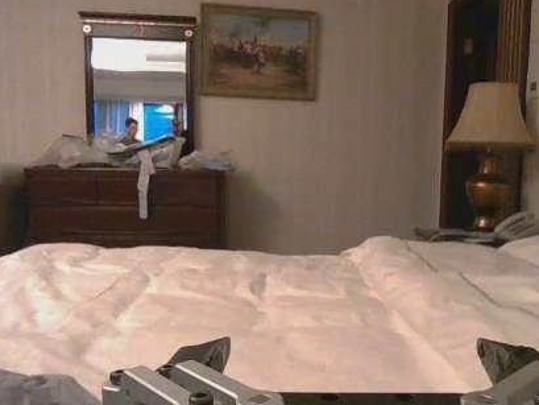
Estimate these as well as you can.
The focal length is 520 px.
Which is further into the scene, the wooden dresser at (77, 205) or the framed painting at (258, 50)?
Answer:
The framed painting.
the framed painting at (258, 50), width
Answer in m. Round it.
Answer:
Roughly 0.8 m.
